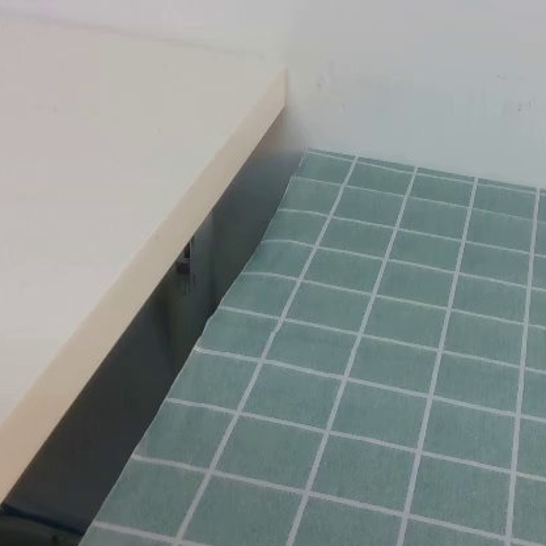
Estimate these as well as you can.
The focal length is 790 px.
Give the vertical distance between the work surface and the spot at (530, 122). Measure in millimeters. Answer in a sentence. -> Its height is 51 mm.
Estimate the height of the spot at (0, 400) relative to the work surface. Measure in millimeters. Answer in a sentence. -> It's 63 mm up.
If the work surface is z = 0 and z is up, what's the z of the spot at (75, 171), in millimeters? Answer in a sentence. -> It's 63 mm up.
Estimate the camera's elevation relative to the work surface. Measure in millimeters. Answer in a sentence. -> It's 300 mm up.
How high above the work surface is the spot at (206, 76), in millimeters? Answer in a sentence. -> Its height is 63 mm.
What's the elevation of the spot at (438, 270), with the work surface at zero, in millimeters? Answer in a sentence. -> It's 0 mm up.
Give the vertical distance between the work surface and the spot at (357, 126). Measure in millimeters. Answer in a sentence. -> It's 26 mm up.
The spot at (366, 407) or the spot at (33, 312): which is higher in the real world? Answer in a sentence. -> It's the spot at (33, 312).
